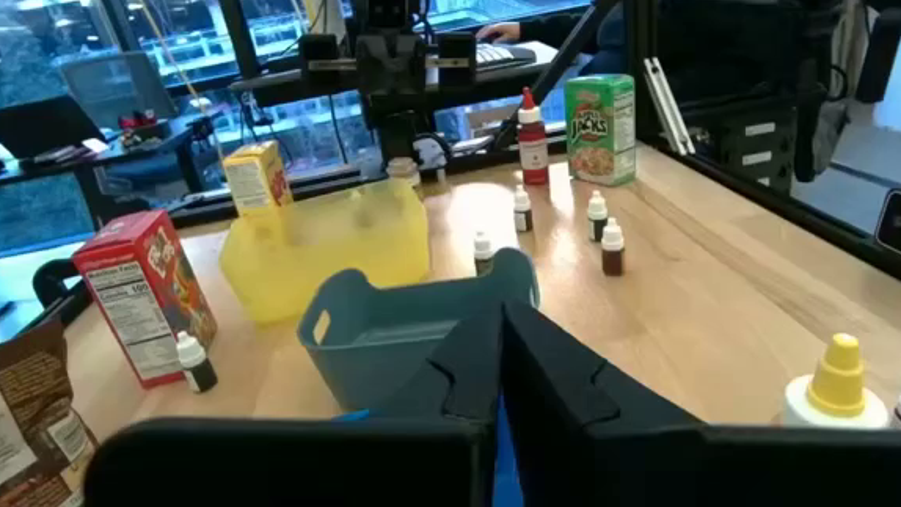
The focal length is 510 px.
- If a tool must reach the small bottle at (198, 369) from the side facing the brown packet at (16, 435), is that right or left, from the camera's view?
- left
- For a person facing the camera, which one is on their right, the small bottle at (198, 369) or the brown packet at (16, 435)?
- the brown packet
